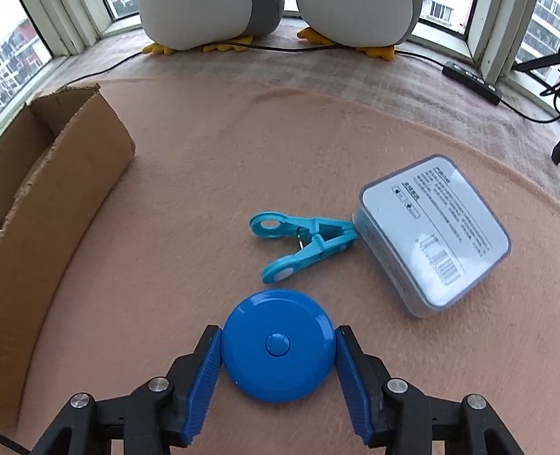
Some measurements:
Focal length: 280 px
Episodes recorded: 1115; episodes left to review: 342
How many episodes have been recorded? A total of 1115 episodes have been recorded.
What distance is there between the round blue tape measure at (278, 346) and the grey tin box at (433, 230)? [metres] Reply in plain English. roughly 0.088 m
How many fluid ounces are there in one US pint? 16 US fluid ounces
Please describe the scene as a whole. A brownish-pink surface lies beside windows through which buildings are visible. A clip, a container with a printed label and a round object rest on it, with an open cardboard box to the left and a gripper in the foreground. Along the window side are two rounded grey-and-white objects with yellow feet and a black cable.
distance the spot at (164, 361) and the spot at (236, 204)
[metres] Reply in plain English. 0.096 m or so.
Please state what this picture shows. The picture shows a black and blue gripper near a round blue object, with a clip, a labelled container and an open cardboard box on a brownish-pink surface by some windows.
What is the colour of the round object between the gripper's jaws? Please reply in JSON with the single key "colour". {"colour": "blue"}
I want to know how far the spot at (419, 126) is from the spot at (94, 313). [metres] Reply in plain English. About 0.257 m apart.
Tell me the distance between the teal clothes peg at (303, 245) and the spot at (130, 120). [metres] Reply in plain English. approx 0.200 m
